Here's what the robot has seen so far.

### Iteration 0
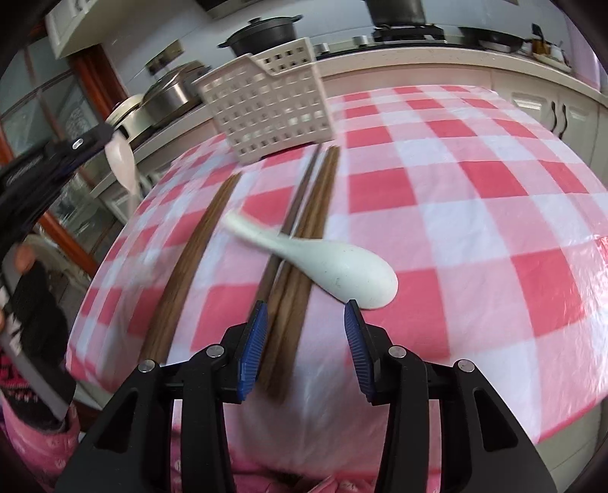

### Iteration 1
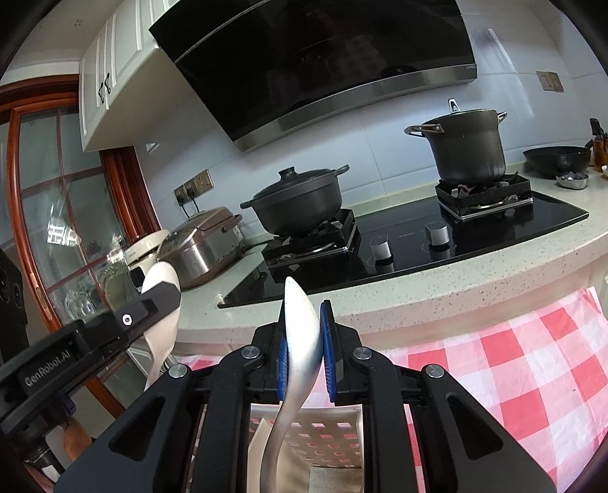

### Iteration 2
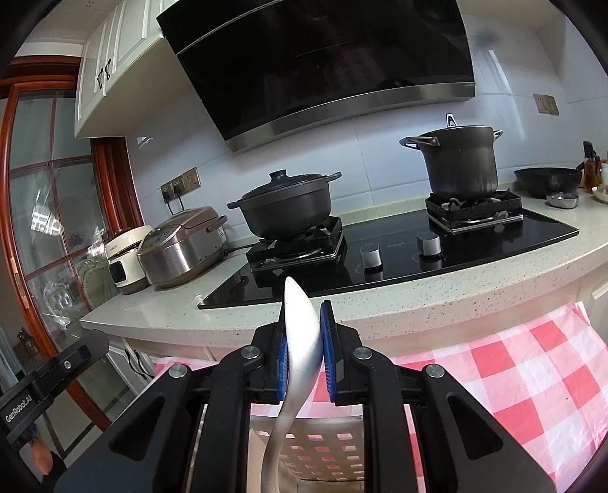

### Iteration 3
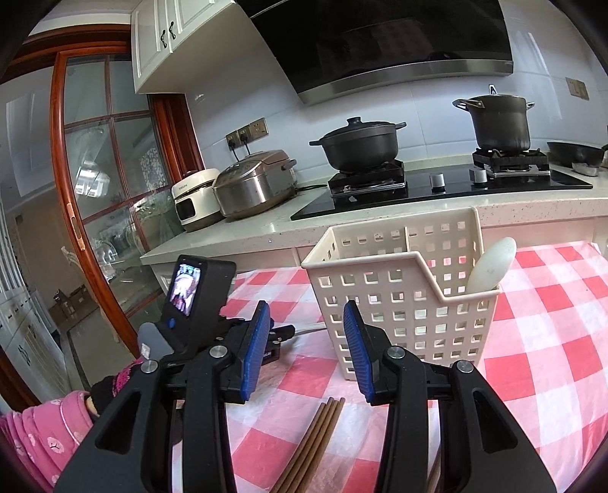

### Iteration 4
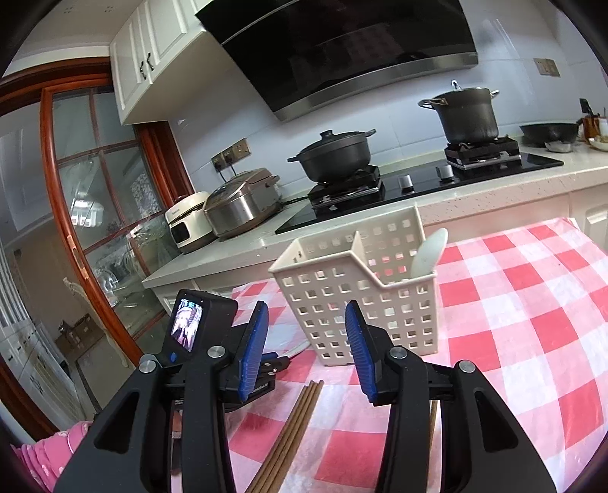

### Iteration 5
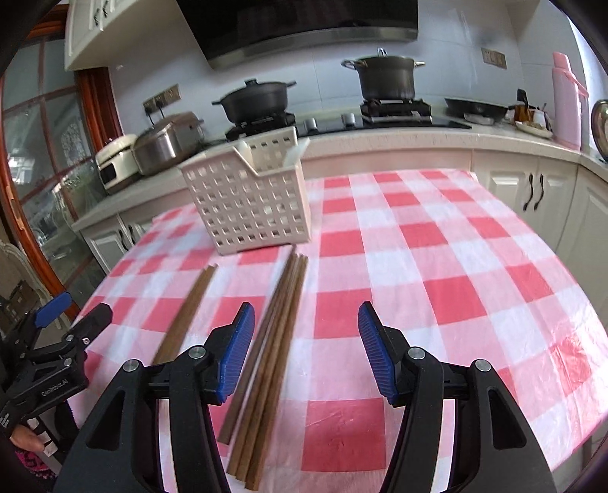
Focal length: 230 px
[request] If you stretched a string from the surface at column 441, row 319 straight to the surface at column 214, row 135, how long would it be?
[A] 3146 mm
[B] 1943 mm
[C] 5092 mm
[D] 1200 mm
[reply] D
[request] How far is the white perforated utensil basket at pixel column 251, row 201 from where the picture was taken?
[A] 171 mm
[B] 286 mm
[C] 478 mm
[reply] B
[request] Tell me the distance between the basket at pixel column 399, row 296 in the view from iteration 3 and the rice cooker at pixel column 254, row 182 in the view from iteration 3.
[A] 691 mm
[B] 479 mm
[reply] A
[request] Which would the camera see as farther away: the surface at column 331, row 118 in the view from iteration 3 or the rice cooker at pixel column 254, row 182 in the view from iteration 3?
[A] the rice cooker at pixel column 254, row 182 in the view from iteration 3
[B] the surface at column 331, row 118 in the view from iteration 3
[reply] B
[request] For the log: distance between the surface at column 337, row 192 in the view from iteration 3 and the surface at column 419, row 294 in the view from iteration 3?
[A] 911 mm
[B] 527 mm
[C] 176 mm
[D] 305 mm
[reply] B
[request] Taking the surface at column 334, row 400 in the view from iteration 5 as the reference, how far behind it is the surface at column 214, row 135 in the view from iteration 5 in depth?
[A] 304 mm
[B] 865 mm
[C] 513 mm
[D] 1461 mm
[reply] B
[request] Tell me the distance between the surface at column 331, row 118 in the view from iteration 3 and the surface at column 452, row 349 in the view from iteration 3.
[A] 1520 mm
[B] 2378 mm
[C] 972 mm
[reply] C
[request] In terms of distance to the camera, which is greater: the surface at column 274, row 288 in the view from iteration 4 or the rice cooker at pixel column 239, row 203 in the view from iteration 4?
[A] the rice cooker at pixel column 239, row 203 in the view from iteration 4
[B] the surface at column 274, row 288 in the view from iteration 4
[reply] A
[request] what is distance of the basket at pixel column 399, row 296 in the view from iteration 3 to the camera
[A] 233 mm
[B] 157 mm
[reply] B
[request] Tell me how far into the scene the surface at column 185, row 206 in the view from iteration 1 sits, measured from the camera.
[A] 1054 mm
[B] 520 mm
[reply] A
